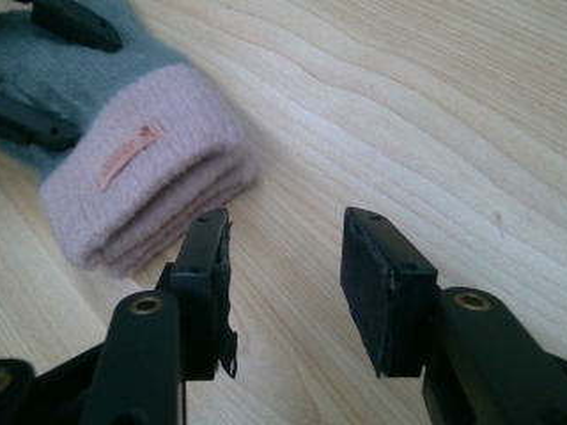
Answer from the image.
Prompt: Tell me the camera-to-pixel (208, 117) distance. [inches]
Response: Roughly 5.9 inches

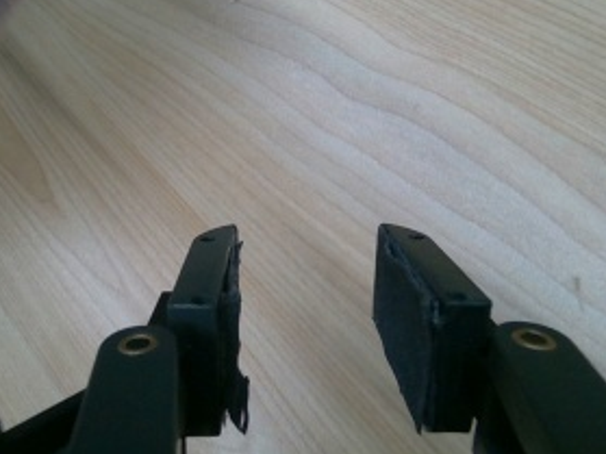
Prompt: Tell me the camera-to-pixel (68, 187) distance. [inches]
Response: Roughly 7.1 inches

